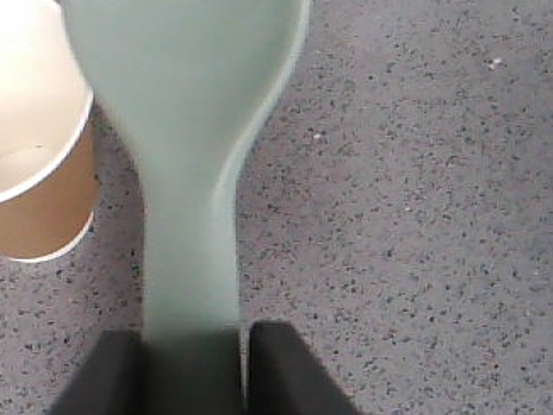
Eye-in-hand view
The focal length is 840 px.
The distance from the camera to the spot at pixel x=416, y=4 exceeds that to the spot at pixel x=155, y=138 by 0.315 m.
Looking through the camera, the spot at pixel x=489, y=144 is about 0.435 m away.
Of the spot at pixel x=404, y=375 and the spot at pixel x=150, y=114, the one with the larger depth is the spot at pixel x=404, y=375.
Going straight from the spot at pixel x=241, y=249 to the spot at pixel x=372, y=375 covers 0.083 m.
